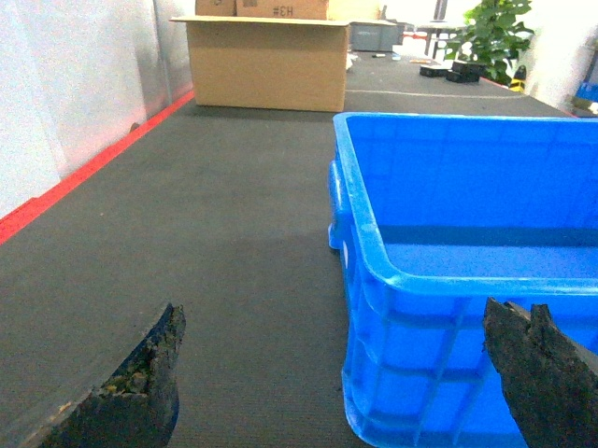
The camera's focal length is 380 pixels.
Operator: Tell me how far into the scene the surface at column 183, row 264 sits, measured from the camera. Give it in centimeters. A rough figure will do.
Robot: 47
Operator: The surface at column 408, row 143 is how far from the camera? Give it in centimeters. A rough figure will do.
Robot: 48
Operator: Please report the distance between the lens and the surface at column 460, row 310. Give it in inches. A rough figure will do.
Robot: 8
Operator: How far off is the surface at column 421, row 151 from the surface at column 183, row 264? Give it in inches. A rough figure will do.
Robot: 13
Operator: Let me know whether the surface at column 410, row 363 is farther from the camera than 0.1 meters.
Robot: Yes
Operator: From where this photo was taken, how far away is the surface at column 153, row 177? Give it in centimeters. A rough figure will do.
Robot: 70
